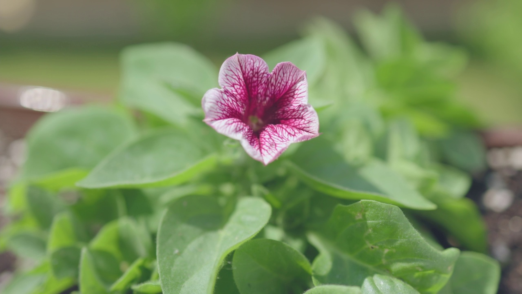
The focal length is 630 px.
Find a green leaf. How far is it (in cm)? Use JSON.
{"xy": [353, 178], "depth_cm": 31.0}
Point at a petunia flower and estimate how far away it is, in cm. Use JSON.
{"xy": [261, 106], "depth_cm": 28.7}
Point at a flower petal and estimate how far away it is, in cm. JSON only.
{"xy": [279, 140], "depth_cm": 26.1}
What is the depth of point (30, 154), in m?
0.361
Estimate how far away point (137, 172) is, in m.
0.304
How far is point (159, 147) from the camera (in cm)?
31.8
